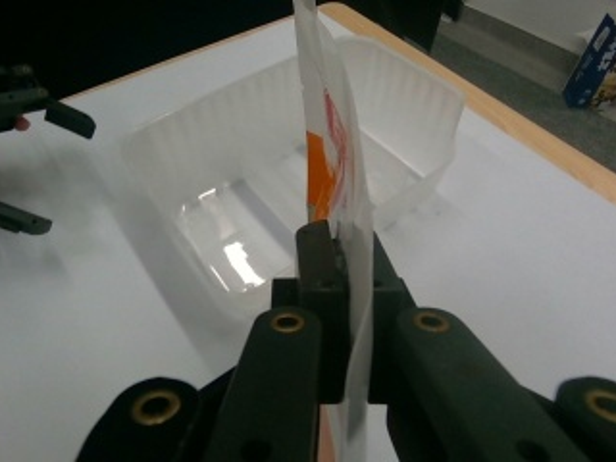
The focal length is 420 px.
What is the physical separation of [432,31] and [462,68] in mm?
345

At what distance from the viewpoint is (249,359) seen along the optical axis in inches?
2.46

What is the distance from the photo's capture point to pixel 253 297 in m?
0.28

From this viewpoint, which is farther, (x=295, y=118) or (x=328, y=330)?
(x=295, y=118)

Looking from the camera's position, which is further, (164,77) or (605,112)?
(605,112)

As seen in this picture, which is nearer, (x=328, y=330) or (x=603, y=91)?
(x=328, y=330)

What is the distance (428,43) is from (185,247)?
132.1 centimetres

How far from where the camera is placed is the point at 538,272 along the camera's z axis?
332 mm

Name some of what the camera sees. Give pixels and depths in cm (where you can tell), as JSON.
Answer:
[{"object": "bag", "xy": [333, 145]}, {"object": "empty tub", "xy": [274, 193], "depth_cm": 37.9}]

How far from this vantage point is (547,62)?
1.56 metres

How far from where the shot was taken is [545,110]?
1.48 meters

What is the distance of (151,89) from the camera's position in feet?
1.55

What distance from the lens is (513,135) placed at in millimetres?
450

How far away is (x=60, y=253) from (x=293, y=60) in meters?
0.25

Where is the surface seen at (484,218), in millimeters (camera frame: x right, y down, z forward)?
(151, -11, 363)

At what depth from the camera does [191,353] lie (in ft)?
0.97

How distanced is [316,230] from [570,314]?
283 millimetres

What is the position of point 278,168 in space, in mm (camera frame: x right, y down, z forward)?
(-29, -59, 398)
